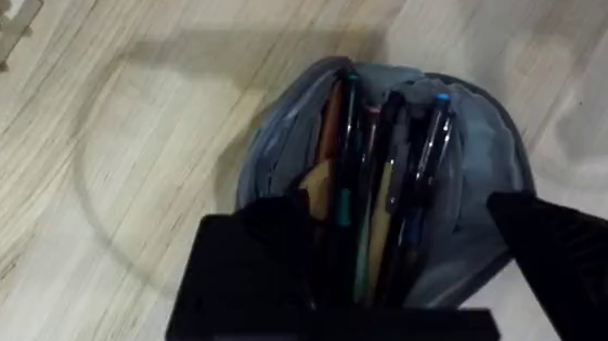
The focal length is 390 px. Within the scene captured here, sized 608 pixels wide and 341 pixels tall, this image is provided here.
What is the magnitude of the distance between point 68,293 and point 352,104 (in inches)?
8.87

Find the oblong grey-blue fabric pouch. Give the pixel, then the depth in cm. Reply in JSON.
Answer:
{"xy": [401, 178], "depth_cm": 23.8}

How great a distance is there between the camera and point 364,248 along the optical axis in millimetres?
242

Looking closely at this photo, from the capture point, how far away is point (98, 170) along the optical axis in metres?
0.26

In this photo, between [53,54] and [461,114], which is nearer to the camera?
[461,114]

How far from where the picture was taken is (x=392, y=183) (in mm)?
239

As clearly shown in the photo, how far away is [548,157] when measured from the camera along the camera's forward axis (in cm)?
28.9

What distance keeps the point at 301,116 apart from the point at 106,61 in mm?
131

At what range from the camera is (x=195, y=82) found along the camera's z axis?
0.853ft

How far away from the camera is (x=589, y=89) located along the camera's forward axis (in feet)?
0.94

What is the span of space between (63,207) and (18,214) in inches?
1.09

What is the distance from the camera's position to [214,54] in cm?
25.9

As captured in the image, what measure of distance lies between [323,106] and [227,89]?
6.8 centimetres

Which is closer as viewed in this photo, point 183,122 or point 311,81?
point 311,81

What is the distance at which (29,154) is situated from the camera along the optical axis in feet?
0.84

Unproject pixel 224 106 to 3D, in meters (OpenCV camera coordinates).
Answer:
(-0.052, -0.042, 0.263)

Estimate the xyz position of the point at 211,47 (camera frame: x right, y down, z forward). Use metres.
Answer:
(-0.060, -0.081, 0.259)

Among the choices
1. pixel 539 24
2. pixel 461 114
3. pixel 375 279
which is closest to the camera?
pixel 461 114
